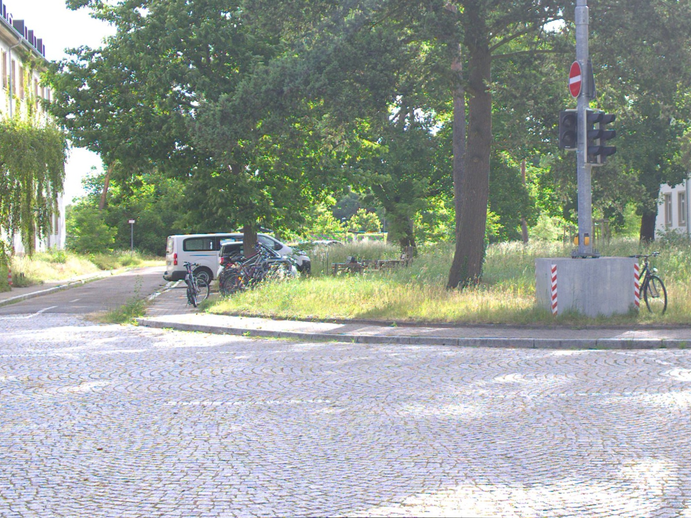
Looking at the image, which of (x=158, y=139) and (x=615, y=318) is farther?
(x=158, y=139)

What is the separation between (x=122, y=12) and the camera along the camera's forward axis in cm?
4709

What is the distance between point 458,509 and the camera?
329 inches

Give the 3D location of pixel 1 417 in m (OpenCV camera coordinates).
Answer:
(-2.99, 1.37, 12.92)

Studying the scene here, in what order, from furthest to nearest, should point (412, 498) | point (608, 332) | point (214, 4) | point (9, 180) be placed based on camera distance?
point (9, 180) > point (214, 4) > point (608, 332) > point (412, 498)

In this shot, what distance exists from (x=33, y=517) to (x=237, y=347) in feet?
43.0

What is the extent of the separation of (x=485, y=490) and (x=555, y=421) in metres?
3.31

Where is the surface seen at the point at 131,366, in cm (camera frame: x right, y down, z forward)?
(-256, 128, 1776)

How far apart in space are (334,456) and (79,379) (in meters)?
6.36

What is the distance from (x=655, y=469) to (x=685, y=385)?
532 cm

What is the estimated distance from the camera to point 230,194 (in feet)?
141

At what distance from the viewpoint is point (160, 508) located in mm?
8467

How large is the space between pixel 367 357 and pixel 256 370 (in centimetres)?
225

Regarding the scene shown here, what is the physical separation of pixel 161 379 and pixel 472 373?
339cm

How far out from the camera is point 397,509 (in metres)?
8.34

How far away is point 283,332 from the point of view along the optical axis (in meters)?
24.4

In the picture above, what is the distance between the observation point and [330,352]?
1978 centimetres

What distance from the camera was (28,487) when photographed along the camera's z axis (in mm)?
9239

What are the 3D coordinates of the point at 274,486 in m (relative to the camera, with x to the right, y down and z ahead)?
(-0.45, 1.43, 9.36)

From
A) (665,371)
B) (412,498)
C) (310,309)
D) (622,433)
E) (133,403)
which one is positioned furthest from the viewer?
(310,309)

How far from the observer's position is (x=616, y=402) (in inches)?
530

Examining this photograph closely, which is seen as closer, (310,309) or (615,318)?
(615,318)

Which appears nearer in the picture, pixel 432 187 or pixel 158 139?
pixel 158 139
